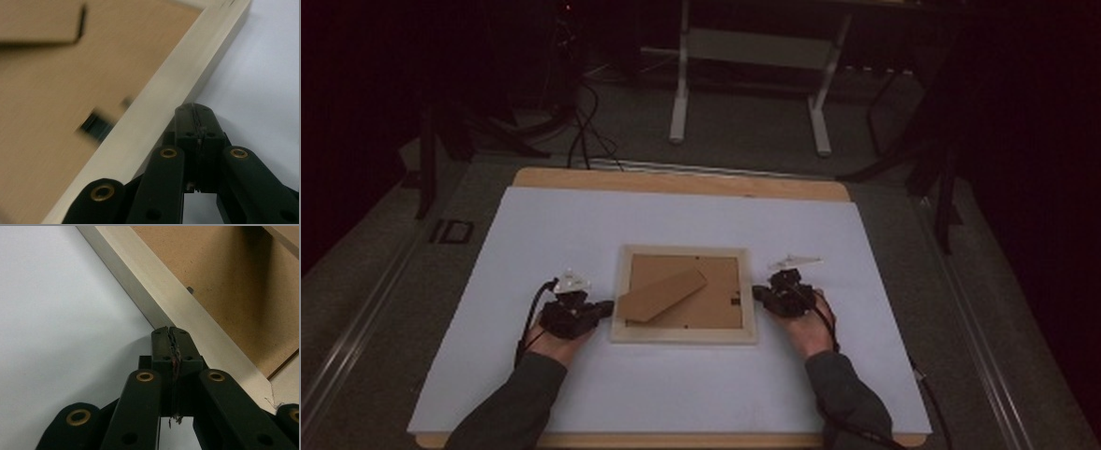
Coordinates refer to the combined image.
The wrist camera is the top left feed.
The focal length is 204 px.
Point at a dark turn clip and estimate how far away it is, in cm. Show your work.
Position in the image: (92, 123)
Edge pixels: (90, 135), (104, 116)
Apparent span = √((104 − 90)² + (135 − 116)²) = 24 px
Real span ≈ 1.2 cm
Depth = focal length × real span ÷ apparent span = 204 × 1.2 ÷ 24 = 10.2 cm
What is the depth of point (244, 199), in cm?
5.5
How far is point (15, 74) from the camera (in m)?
0.12
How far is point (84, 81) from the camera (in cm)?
11.8
